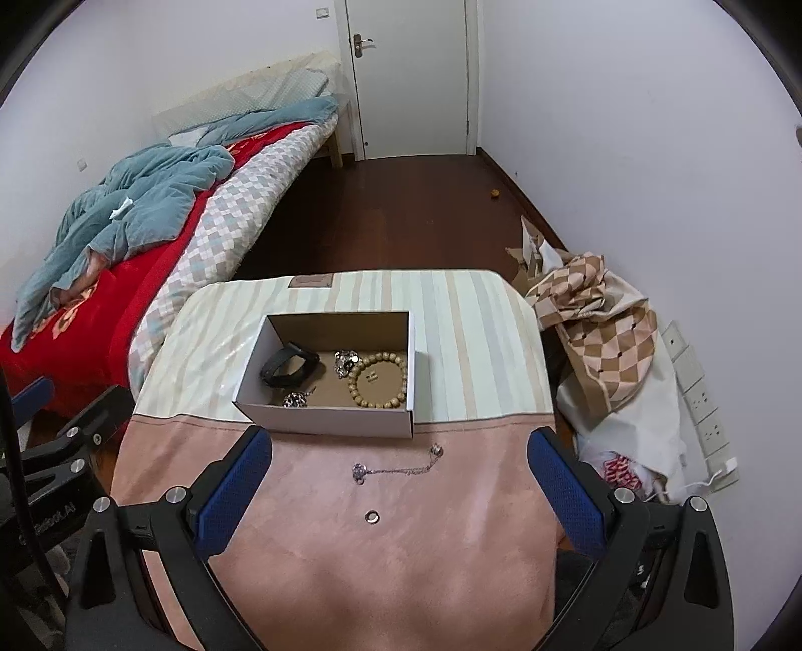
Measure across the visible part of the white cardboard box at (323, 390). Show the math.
True size ≈ 13.8 cm
Edges: (322, 434), (325, 313)
Apparent size = √((325 - 322)² + (434 - 313)²) = 121 px
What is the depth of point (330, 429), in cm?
31.3
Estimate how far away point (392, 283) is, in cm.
47.6
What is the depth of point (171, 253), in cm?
54.2
